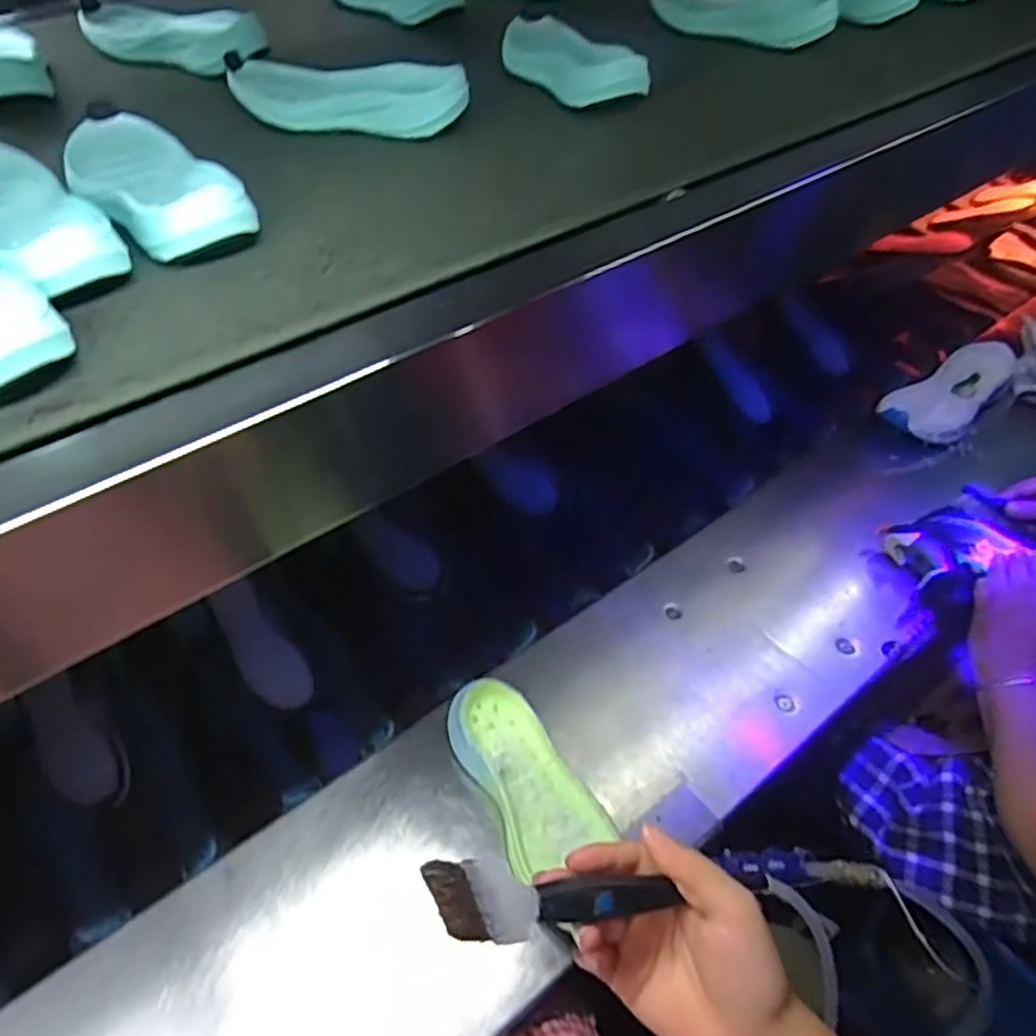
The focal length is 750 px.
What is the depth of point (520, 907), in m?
0.33
